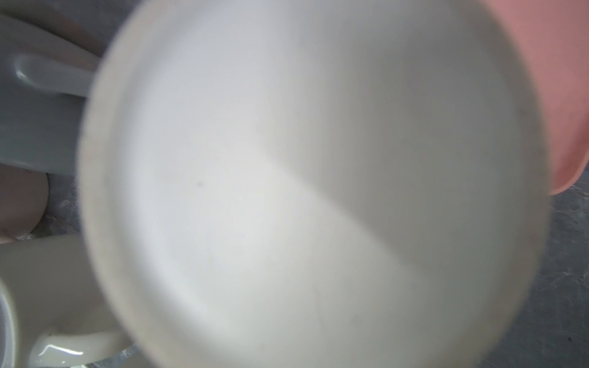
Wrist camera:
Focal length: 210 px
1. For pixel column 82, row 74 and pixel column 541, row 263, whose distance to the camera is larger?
pixel column 541, row 263
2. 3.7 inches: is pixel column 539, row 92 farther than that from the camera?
yes
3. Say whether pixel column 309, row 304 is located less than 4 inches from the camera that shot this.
yes
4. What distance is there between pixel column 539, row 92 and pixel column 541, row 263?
5.0 inches
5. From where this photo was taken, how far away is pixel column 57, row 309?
4.5 inches
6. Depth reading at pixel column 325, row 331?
3.9 inches
